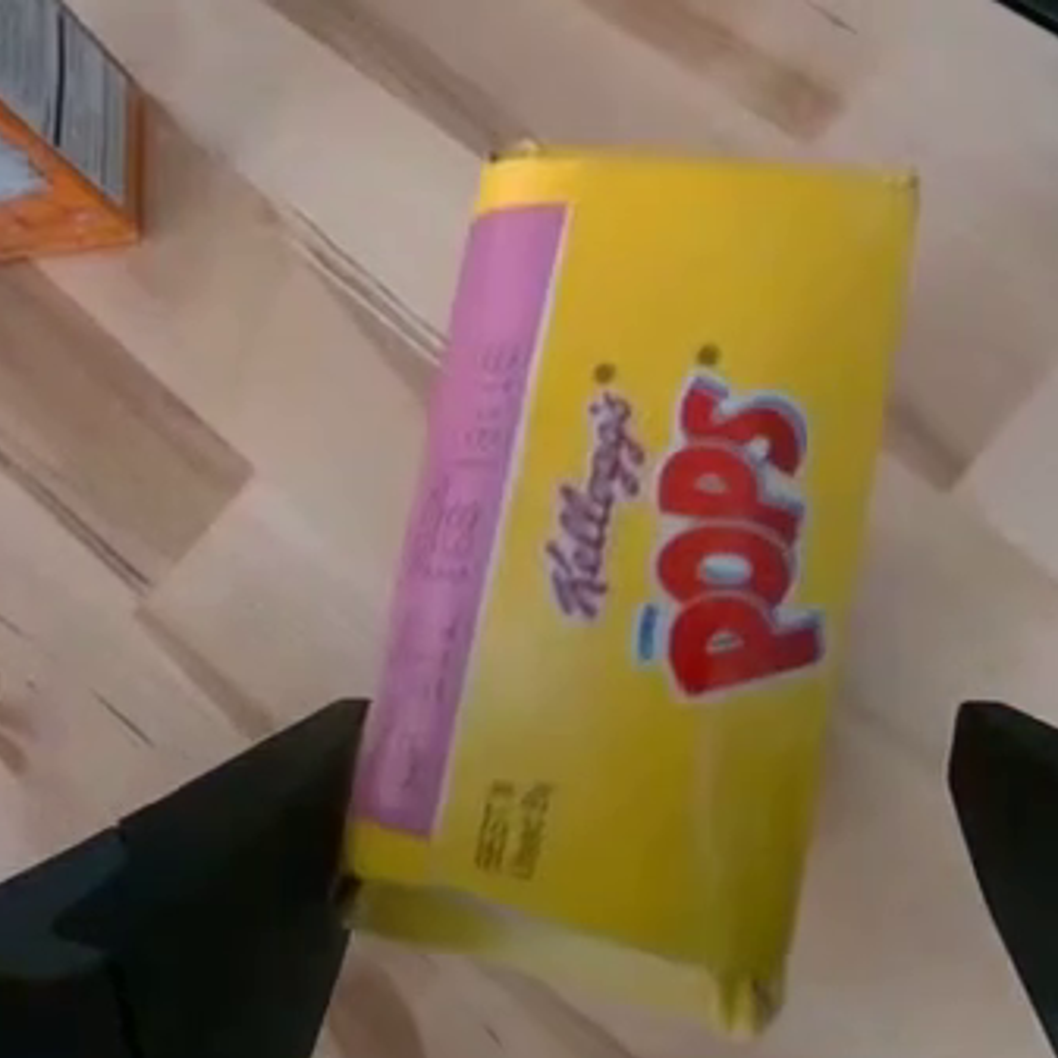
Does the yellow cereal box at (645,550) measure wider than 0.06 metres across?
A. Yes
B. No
B
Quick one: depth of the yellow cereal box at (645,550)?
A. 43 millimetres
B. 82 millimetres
B
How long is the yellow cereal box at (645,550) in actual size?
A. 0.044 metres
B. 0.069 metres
B
